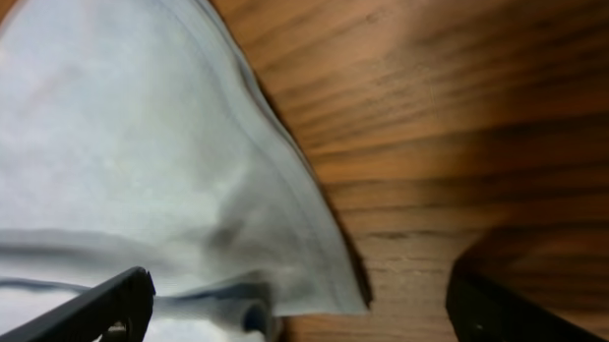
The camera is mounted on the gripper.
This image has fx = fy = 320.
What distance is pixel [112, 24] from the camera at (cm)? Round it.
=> About 11 cm from the camera.
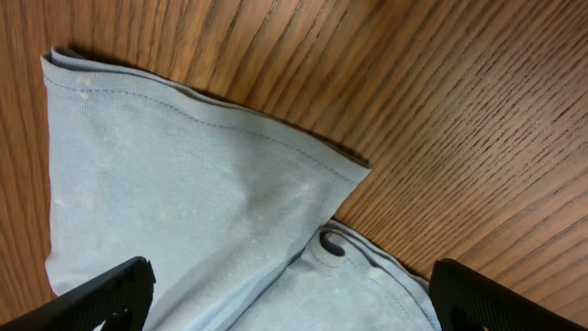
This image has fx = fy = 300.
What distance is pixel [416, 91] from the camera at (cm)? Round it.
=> About 12 cm from the camera.
